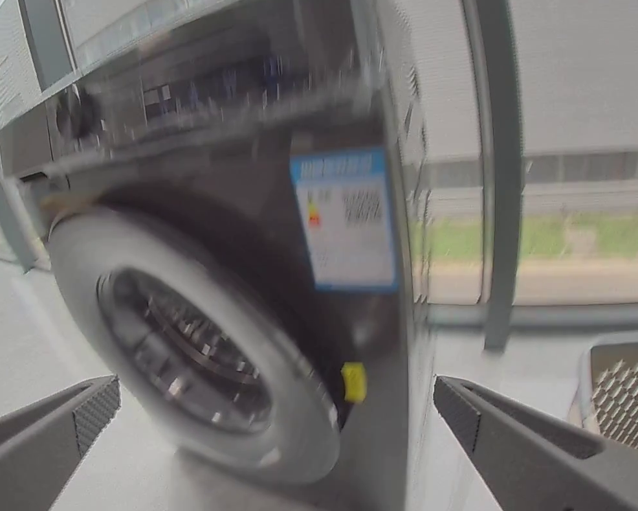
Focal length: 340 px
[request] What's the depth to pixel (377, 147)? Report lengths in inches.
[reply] 8.1 inches
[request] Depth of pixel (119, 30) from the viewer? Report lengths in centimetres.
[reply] 87.4 centimetres
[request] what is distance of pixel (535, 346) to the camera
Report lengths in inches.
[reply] 34.2 inches
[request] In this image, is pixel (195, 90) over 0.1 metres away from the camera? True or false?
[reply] true
